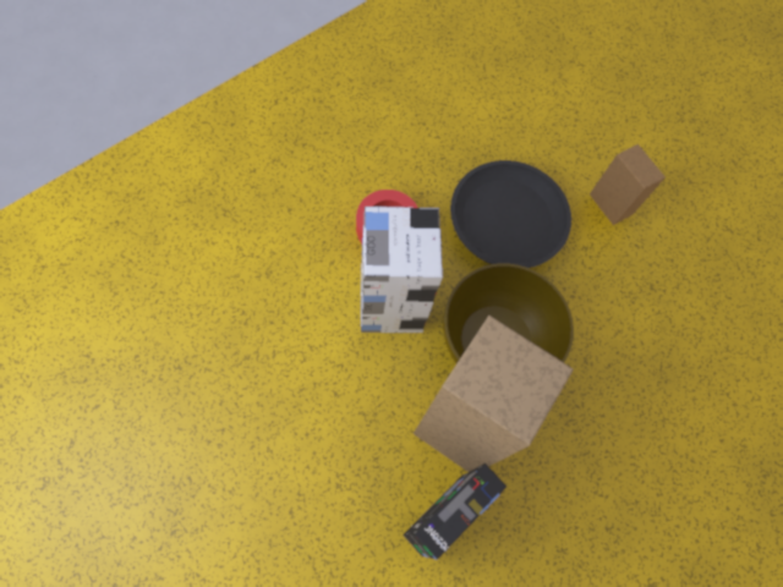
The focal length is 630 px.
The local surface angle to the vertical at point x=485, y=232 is 90 degrees.
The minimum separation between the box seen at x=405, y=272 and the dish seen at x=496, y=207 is 41 mm.
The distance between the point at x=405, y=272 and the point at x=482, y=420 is 106 mm.
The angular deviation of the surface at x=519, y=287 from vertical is 25 degrees.
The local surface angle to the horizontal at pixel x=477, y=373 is 0 degrees.
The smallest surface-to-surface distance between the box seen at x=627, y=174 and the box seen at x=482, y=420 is 197 mm.
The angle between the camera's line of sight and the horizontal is 68 degrees.
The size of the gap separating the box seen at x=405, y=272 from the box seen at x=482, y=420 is 43 mm.
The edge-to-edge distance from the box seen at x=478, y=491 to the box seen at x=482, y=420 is 6 mm.
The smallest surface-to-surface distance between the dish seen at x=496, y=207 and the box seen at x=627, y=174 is 29 mm.
